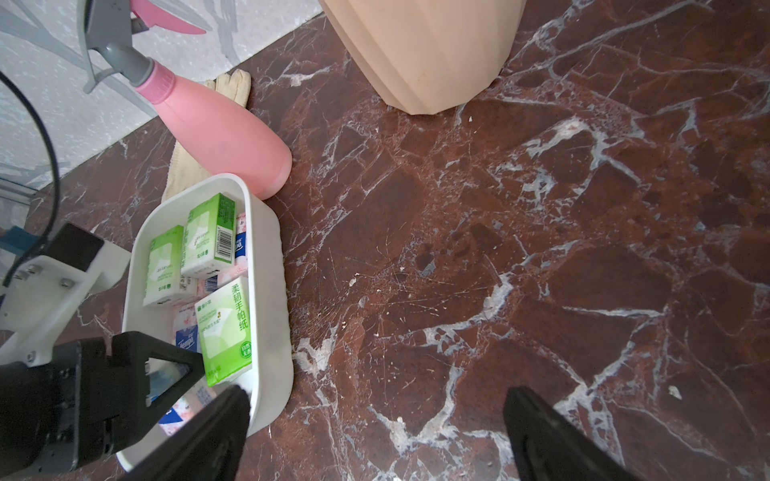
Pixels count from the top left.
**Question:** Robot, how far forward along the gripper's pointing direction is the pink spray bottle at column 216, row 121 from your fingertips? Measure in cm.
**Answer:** Along where the gripper points, the separation between its tips and the pink spray bottle at column 216, row 121 is 22.3 centimeters.

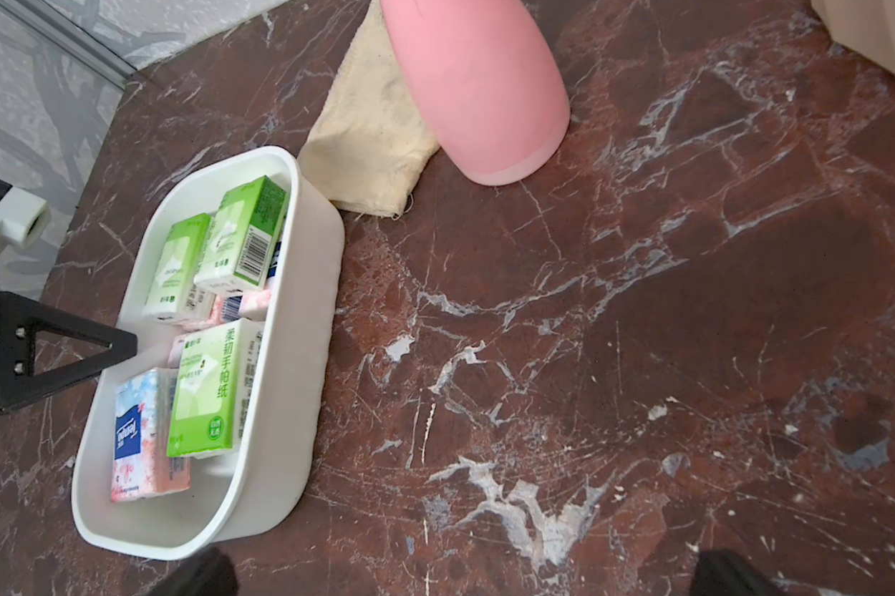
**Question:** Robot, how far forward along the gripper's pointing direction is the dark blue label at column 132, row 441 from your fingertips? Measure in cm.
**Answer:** Along where the gripper points, the separation between its tips and the dark blue label at column 132, row 441 is 17.4 centimeters.

